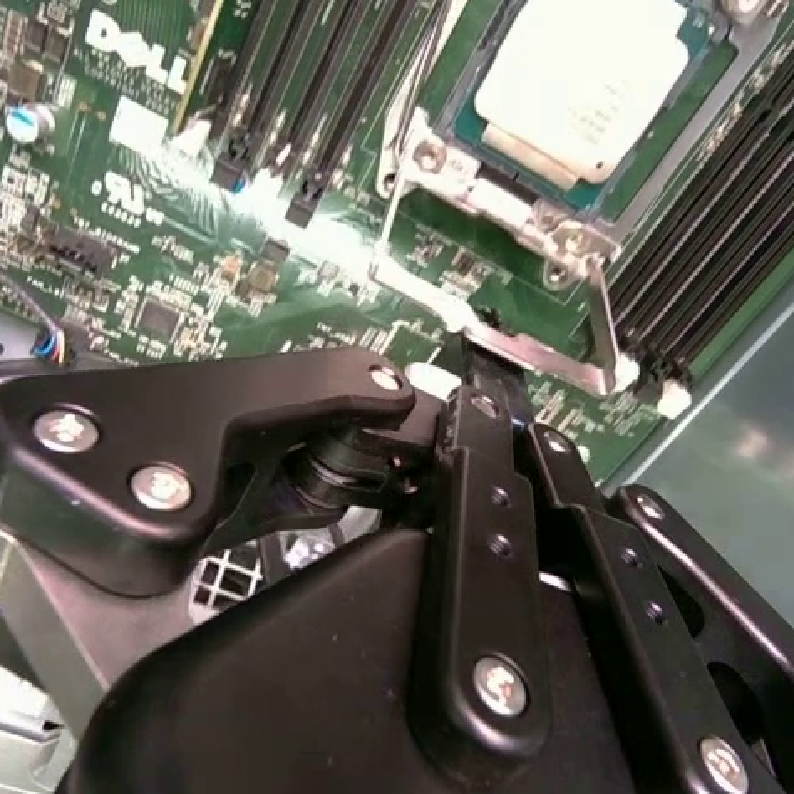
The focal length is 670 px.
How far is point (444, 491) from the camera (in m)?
0.095
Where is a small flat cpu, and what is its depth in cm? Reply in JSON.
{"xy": [585, 84], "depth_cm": 16.5}
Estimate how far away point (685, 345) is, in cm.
20.8
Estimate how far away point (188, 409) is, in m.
0.083
